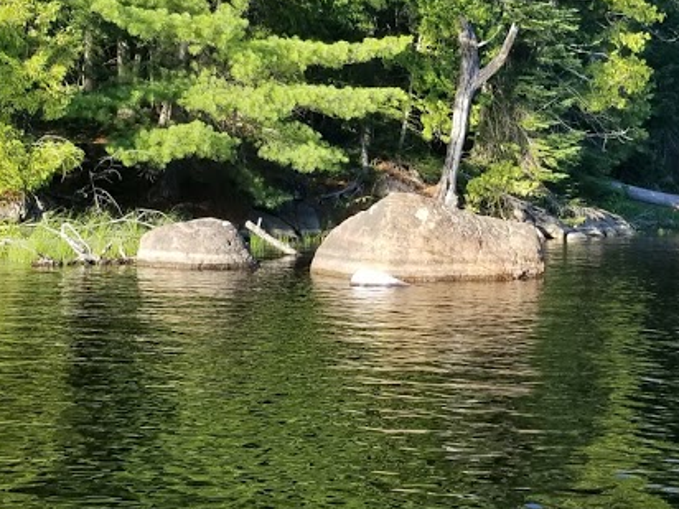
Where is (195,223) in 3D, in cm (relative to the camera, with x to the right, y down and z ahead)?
(-340, -74, 3119)

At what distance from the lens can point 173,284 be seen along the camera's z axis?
26.3 metres

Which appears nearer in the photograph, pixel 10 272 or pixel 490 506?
pixel 490 506

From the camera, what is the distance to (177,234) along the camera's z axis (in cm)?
3091

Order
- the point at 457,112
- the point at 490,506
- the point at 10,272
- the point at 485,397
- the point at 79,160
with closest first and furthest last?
the point at 490,506 → the point at 485,397 → the point at 10,272 → the point at 79,160 → the point at 457,112

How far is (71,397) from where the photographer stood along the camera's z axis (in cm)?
1449

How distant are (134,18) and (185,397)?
19.2m

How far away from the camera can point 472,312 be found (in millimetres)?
22571

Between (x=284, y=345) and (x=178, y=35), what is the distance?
16169 mm

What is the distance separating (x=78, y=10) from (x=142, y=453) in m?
23.9

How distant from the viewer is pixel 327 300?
23.9m

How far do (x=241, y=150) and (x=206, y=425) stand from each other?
942 inches

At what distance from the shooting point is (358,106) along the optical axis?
34.5m

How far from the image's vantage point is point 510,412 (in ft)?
45.9

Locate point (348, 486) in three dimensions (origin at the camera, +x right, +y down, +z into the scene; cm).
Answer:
(8, 192, 1097)

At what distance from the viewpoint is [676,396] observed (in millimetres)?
15168

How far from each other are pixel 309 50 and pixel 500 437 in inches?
873

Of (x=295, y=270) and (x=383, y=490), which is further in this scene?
(x=295, y=270)

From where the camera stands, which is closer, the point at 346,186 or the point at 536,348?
the point at 536,348

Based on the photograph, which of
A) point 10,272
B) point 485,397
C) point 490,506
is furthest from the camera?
point 10,272

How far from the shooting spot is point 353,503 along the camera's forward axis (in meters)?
10.5

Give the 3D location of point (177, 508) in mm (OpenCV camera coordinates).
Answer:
(-1250, 1957, 10271)

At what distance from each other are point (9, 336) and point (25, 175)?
14.2 metres
